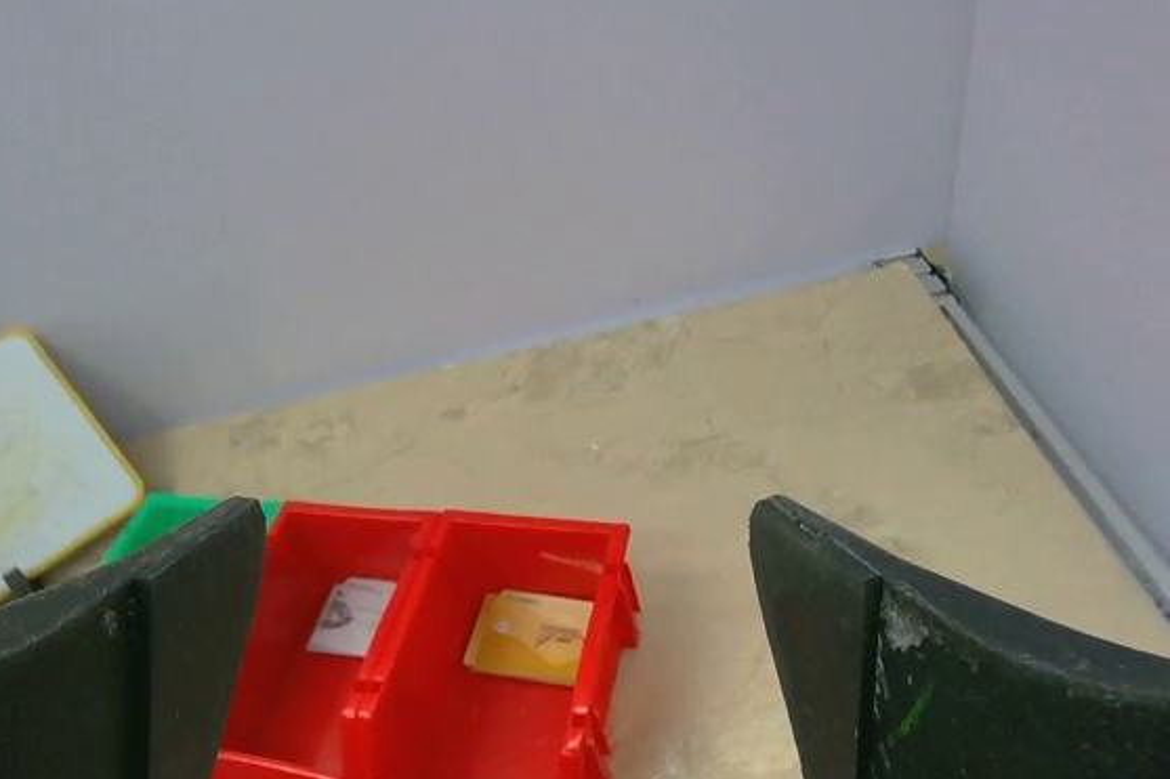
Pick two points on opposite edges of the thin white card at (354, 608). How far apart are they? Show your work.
True size: about 5.7 cm
Edge pixels: (335, 654), (367, 579)
Size in pixels = sqrt((367 - 335)^2 + (654 - 579)^2) = 82 px
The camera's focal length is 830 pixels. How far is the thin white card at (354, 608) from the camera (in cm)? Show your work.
Depth = focal length * true size / size in pixels = 830 * 5.7 / 82 = 57.7 cm
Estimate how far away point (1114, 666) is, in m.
0.074
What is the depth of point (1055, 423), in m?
0.552
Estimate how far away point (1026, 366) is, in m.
0.594
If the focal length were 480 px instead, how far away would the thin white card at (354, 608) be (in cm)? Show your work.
Depth = focal length * true size / size in pixels = 480 * 5.7 / 82 = 33.4 cm
